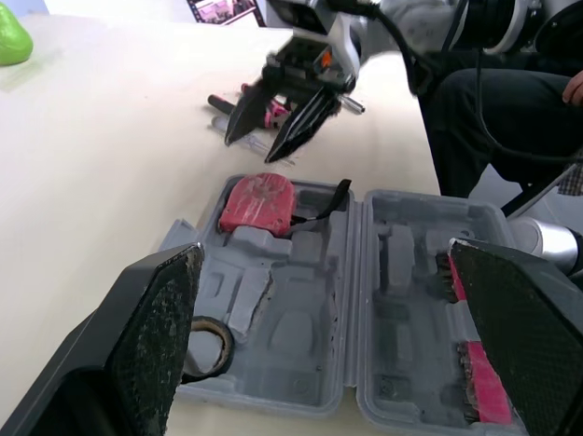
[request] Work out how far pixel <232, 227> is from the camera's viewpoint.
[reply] ~293 millimetres.
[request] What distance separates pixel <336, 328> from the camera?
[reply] ~223 millimetres.
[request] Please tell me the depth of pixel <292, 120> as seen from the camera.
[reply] ~280 millimetres.
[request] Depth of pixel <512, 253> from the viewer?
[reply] ~80 millimetres.
